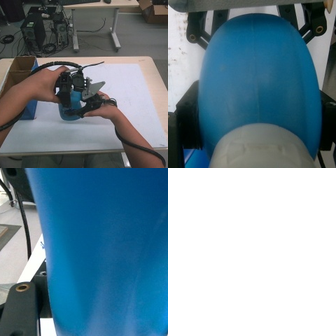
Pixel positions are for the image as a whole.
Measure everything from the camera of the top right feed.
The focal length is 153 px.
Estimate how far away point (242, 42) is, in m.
0.07
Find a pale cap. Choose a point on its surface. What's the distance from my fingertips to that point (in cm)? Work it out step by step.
Where the fingertips would meet: at (249, 94), depth ≈ 11.4 cm
Pale cap: at (263, 150), depth ≈ 4.8 cm
Forward = object depth - fingertip depth = 4.8 - 11.4 = -6.6 cm
Right of the fingertips ≈ -0.1 cm
Down from the fingertips ≈ 1.3 cm
Distance = √(forward² + right² + down²) = √((-6.6)² + (-0.1)² + 1.3²) = 6.7 cm
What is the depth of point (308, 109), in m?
0.07
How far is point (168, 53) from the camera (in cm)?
29.3
